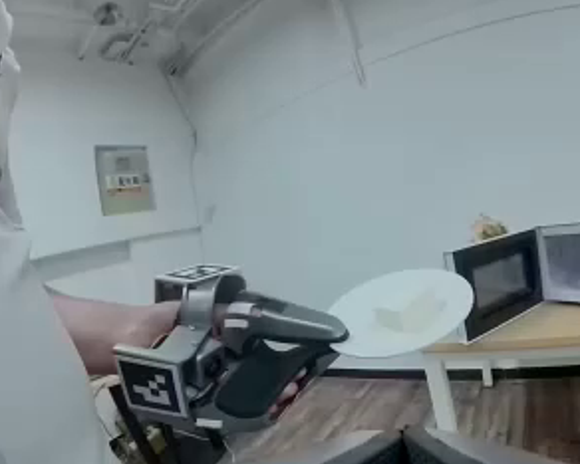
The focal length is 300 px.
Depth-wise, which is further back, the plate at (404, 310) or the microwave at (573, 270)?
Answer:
The microwave.
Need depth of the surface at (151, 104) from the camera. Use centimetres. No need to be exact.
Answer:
Around 286 centimetres.
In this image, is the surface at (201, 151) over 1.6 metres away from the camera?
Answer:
Yes.
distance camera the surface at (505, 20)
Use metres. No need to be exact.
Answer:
Around 1.24 metres.
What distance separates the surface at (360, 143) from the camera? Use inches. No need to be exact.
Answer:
Around 73 inches.
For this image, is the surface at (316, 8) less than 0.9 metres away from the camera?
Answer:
No.
